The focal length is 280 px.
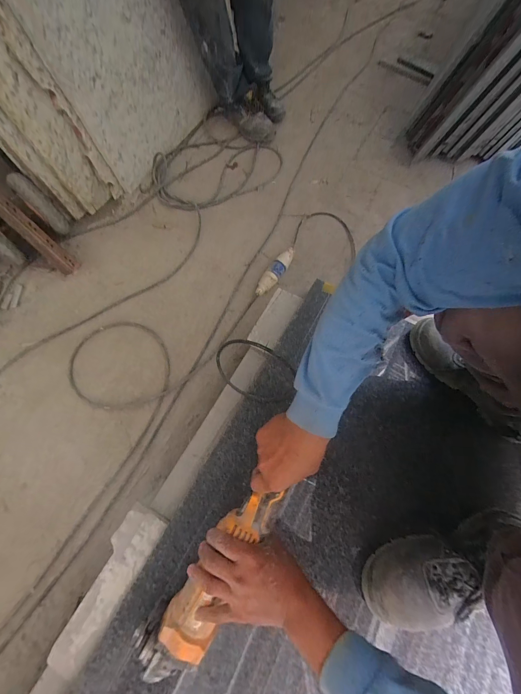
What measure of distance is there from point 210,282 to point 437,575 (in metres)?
0.85

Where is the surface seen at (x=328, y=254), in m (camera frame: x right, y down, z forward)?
(0.236, -0.322, 0.941)

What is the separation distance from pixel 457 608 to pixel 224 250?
0.99m

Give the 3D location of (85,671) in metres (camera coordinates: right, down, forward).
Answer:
(-0.265, 0.492, 0.451)

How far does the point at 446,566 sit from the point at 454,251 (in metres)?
0.47

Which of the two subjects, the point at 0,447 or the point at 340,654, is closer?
the point at 340,654

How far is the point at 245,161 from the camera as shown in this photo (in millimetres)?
1104

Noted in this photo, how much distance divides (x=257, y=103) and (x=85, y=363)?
1.16 metres

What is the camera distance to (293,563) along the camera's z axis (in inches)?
14.74

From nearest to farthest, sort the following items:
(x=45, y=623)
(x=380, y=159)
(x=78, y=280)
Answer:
1. (x=45, y=623)
2. (x=78, y=280)
3. (x=380, y=159)

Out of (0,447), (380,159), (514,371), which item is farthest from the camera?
(380,159)

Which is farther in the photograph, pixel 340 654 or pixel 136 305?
pixel 136 305

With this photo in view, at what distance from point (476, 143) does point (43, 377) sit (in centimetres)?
175.4

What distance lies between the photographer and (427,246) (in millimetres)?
244

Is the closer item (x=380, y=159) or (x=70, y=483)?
(x=70, y=483)

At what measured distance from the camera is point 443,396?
586 millimetres

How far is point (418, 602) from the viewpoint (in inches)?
16.07

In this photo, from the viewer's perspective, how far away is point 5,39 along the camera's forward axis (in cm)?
65.3

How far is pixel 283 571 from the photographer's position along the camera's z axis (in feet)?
1.17

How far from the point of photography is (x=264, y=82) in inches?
47.60

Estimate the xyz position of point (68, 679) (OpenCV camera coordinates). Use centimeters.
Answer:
(-29.2, 50.7, 45.5)

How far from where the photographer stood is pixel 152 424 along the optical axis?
0.75m

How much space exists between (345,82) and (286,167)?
81.8cm
